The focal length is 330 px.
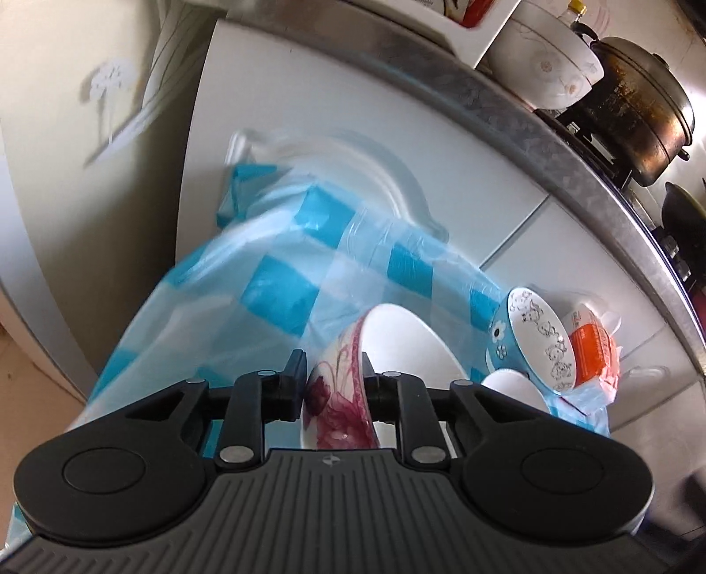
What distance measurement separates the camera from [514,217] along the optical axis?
1.008 feet

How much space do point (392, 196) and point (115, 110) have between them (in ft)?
1.06

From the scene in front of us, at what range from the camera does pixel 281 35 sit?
0.743 feet

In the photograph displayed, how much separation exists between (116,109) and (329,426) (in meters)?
0.37

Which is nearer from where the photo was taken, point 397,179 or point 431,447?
point 431,447

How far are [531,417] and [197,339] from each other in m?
0.18

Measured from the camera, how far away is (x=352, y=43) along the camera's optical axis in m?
0.21

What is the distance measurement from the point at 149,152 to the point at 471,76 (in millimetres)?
404

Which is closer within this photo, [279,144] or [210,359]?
[210,359]

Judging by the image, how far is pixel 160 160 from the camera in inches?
15.98

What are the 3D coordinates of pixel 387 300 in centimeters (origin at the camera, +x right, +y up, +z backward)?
(4.2, -1.7, -28.0)

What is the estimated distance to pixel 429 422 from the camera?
0.234 feet

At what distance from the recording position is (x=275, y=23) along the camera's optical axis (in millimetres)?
209

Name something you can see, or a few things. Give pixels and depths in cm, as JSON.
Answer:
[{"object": "floral bowl", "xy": [340, 389], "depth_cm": 10.5}]

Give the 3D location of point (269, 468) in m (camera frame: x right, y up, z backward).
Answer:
(-0.014, -0.037, -0.055)

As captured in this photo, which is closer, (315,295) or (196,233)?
(315,295)

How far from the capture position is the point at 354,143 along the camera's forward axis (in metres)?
0.30

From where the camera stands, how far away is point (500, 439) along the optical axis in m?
0.06
